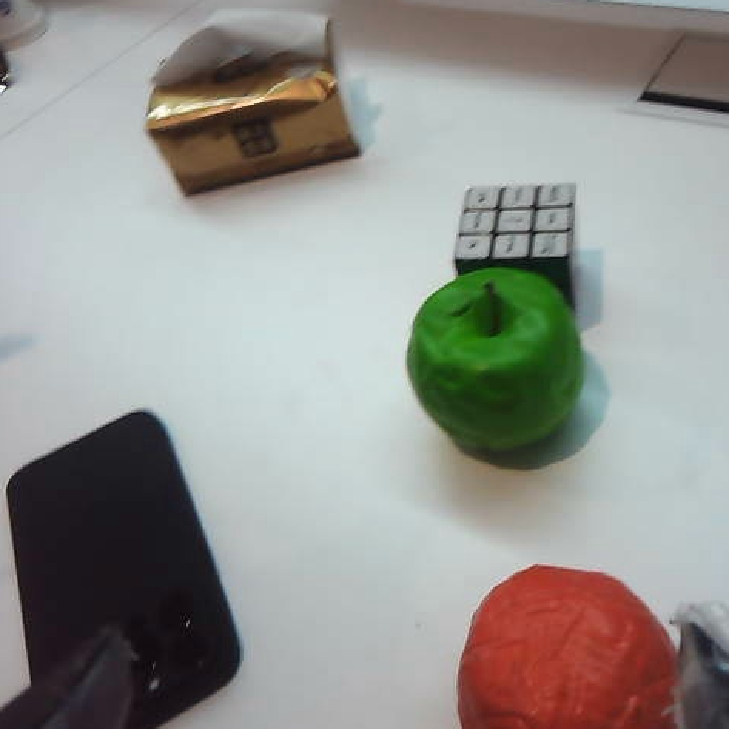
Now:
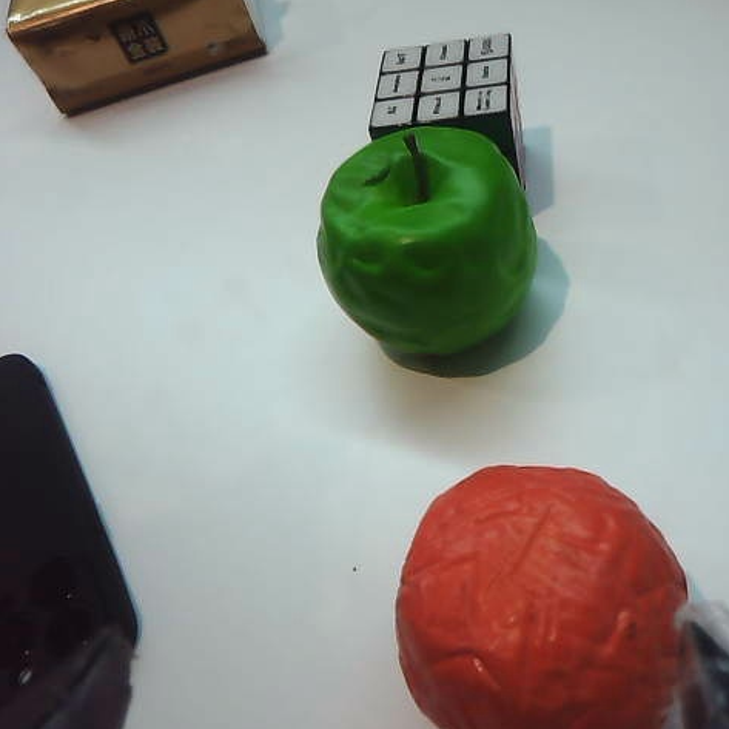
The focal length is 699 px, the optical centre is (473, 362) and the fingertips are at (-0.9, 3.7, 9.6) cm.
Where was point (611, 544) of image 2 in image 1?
[628, 644]
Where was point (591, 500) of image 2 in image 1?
[615, 606]
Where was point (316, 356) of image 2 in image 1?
[394, 438]
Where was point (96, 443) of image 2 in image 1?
[209, 493]
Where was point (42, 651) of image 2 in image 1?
[166, 666]
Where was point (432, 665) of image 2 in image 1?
[485, 718]
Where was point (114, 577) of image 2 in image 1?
[224, 612]
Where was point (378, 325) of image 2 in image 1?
[451, 426]
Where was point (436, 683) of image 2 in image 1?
out of view
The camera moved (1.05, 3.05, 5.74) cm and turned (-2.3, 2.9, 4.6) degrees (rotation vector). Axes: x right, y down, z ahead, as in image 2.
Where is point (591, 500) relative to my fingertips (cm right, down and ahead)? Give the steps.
Same point in image 1: (615, 606)
Lens distortion: small
Without the rotation = (615, 606) rotated by (2.3, -2.9, -4.6) degrees = (594, 562)
Shift in y = 562 - 500 = 62 px
Pixels from centre = 562 - 362 = 200 px
Depth = (focal length * move down - pixels from centre * move ahead) / shift = (699 * 3.05 - 200 * 5.74) / 62 = (2131.95 - 1148) / 62 = 983.95 / 62 = 15.9 cm
Right of the camera = (x - centre x) * depth / focal length = (591 - 473) * 15.9 / 699 = 2.7 cm
Down from the camera = (y - centre y) * depth / focal length = (500 - 362) * 15.9 / 699 = 3.1 cm
From the fingertips = (right, down, depth) - fingertips = (2.7, 3.1, 15.9) - (-0.9, 3.7, 9.6) = (3.6, -0.6, 6.3) cm
Between the fingers? no
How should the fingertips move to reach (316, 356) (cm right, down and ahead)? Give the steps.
Same point in image 1: (394, 438)
Lens distortion: small
Without the rotation = (394, 438) rotated by (2.3, -2.9, -4.6) degrees = (364, 418)
Shift in y = 418 - 356 = 62 px
Pixels from centre = 418 - 362 = 56 px
Depth = (focal length * move down - pixels from centre * move ahead) / shift = (699 * 3.05 - 56 * 5.74) / 62 = (2131.95 - 321.44) / 62 = 1810.51 / 62 = 29.2 cm
Right of the camera = (x - centre x) * depth / focal length = (316 - 473) * 29.2 / 699 = -6.6 cm
Down from the camera = (y - centre y) * depth / focal length = (356 - 362) * 29.2 / 699 = -0.3 cm
From the fingertips = (right, down, depth) - fingertips = (-6.6, -0.3, 29.2) - (-0.9, 3.7, 9.6) = (-5.7, -4.0, 19.6) cm
Between the fingers? no
